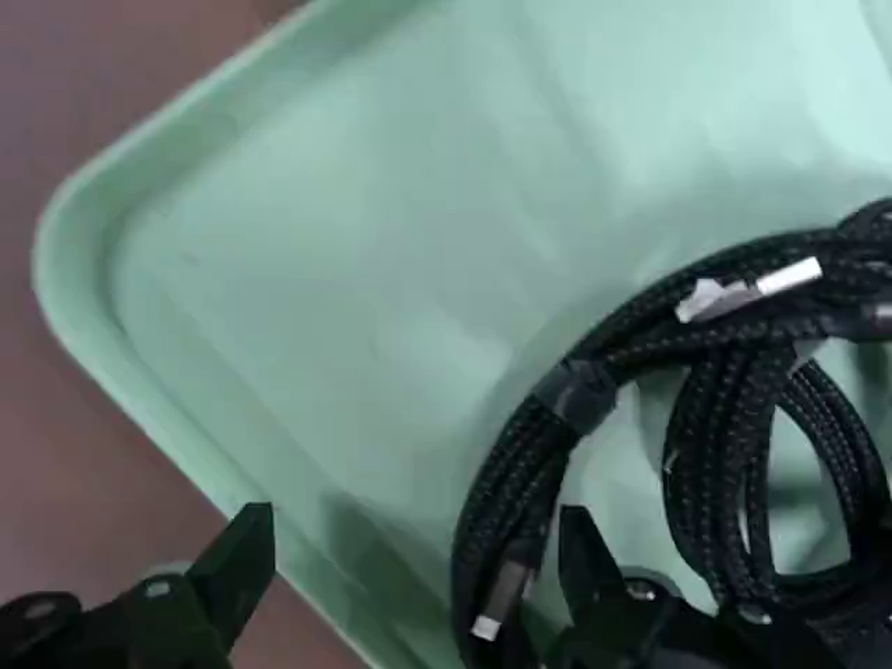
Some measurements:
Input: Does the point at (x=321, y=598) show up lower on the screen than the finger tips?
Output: yes
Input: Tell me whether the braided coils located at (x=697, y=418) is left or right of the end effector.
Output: right
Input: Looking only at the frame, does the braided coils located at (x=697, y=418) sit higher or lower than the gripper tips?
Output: higher
